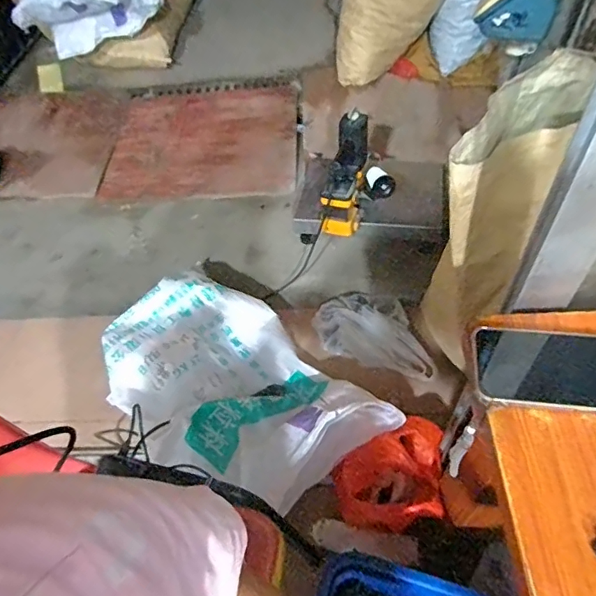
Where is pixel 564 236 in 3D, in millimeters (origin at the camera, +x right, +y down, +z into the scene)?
(238, -55, 435)

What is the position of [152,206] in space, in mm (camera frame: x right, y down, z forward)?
(-485, -303, 1605)

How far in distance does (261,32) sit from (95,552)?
2630mm

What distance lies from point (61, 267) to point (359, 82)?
125.6cm

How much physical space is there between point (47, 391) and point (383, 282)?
2.976 ft

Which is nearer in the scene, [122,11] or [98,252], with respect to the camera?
[98,252]

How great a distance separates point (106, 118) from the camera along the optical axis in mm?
1944

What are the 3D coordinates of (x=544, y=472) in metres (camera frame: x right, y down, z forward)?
(0.207, 0.148, 0.405)

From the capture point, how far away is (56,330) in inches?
51.68

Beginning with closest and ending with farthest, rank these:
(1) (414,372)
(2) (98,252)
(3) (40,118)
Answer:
(1) (414,372)
(2) (98,252)
(3) (40,118)

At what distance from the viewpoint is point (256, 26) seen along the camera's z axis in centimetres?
239.8

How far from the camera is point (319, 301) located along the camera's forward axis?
128.6cm

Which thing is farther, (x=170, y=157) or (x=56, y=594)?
(x=170, y=157)

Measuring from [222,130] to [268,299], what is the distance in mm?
811

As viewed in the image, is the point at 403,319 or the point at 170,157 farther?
the point at 170,157

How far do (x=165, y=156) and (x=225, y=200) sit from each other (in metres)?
0.33

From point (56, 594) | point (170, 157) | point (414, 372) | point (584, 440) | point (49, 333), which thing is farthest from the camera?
point (170, 157)

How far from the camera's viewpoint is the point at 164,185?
1.66 metres

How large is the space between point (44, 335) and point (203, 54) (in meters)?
1.58

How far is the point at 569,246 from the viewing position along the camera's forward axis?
444 mm

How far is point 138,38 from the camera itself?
2025 mm

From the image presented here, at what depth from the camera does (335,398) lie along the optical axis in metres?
0.97

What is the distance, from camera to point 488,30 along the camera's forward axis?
0.97m
